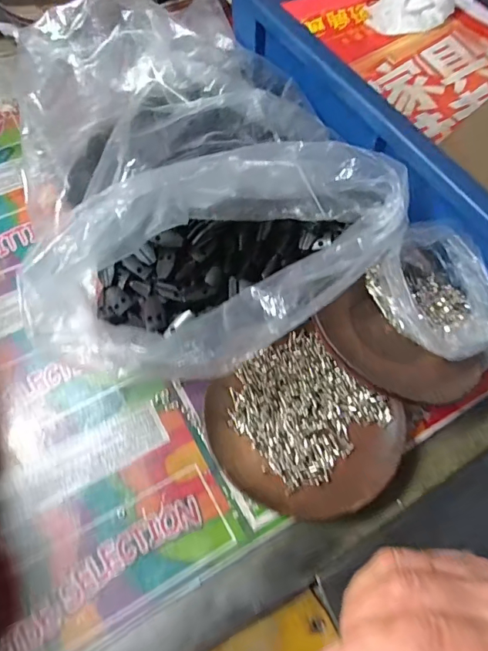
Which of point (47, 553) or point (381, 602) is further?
point (47, 553)

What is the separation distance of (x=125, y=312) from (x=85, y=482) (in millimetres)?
105

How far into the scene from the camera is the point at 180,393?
279mm

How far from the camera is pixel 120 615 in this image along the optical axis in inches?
8.82

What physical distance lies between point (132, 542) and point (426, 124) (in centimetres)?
38.5

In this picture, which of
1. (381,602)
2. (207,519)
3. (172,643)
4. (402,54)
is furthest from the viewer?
(402,54)

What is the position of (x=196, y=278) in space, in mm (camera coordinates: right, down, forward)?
(-33, -33, 312)

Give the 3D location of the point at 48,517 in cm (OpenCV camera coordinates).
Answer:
(-10.9, 10.6, 24.5)

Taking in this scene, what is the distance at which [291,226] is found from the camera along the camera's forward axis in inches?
12.07

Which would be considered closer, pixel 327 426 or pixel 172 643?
pixel 172 643

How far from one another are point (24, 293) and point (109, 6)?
0.737ft

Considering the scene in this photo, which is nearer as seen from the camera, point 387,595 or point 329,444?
point 387,595

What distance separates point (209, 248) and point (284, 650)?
0.236 meters

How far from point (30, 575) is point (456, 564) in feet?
0.694

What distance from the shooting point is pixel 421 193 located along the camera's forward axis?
0.939 ft

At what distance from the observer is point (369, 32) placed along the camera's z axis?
44.7 centimetres

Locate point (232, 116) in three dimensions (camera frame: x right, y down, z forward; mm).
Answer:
(-8, -139, 301)

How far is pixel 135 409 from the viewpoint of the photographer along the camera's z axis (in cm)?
27.4

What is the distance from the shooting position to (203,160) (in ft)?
0.936

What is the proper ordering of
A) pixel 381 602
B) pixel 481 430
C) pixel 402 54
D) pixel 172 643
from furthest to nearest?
pixel 402 54, pixel 481 430, pixel 172 643, pixel 381 602

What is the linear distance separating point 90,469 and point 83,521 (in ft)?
0.092

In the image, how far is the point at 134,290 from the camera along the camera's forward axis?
29.4 cm

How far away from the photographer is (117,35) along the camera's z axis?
323 mm
